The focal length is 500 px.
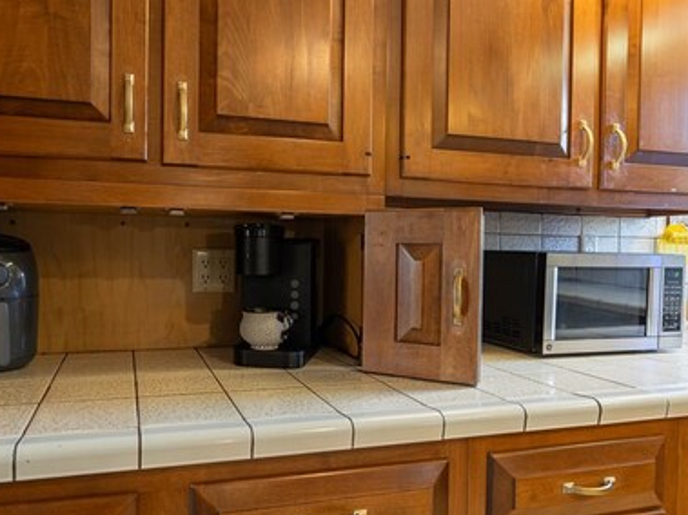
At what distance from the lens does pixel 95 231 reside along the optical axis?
1216 mm

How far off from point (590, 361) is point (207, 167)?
3.47 feet

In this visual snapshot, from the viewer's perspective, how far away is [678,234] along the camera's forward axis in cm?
199

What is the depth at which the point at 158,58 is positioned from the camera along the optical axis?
92 cm

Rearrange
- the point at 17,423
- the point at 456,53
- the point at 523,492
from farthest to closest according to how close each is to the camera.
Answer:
1. the point at 456,53
2. the point at 523,492
3. the point at 17,423

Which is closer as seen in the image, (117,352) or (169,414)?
(169,414)

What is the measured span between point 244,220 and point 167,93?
508 mm

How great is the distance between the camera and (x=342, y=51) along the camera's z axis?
42.0 inches

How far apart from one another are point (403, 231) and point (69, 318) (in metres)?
0.86

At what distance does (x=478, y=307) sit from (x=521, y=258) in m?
0.43

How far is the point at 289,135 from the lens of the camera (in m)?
1.03

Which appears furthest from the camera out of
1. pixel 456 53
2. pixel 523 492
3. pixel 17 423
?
pixel 456 53

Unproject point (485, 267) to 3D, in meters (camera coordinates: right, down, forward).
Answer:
(0.40, 0.03, 1.55)

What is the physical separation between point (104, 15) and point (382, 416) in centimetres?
87

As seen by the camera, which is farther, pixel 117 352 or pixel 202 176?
pixel 117 352

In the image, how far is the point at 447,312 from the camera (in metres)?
1.07

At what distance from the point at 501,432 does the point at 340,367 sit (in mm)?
370

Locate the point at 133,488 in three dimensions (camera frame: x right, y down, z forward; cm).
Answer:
(-31, 34, 69)

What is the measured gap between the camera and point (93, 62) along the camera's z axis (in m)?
0.87

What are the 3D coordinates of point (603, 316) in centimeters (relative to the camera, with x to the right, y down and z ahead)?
(67, 16, 146)

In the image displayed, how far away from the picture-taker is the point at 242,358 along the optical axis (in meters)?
1.16

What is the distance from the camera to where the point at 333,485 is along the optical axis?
2.68 feet

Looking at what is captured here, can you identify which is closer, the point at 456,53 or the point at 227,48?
the point at 227,48
